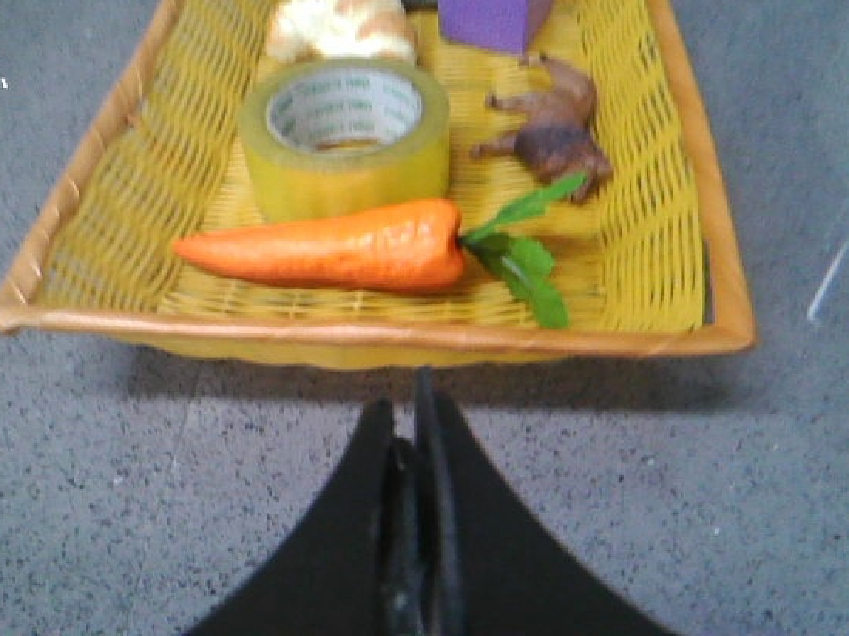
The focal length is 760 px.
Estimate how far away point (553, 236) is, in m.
0.39
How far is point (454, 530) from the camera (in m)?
0.08
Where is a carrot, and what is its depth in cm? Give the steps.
Position in the image: (399, 246)
Opposite edges: (203, 266), (458, 241)
Apparent size = √((458 − 203)² + (266 − 241)²) = 256 px
Actual size ≈ 12.2 cm
Depth = focal length × actual size ÷ apparent size = 760 × 12.2 ÷ 256 = 36.2 cm
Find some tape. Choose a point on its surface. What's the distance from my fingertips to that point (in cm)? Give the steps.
Where the fingertips would meet: at (415, 456), depth ≈ 11.7 cm
Tape: at (341, 135), depth ≈ 44.5 cm
Forward = object depth − fingertip depth = 44.5 − 11.7 = 32.8 cm
Right of the fingertips ≈ -3.5 cm
Down from the fingertips ≈ -9.8 cm
Total distance = √(forward² + right² + down²) = √(32.8² + (-3.5)² + (-9.8)²) = 34.4 cm
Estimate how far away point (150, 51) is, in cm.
43.1
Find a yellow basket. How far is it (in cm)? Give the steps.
Position in the image: (650, 277)
Opposite edges: (87, 131), (709, 131)
Apparent size = 709 − 87 = 622 px
Actual size ≈ 29.3 cm
Depth = focal length × actual size ÷ apparent size = 760 × 29.3 ÷ 622 = 35.8 cm
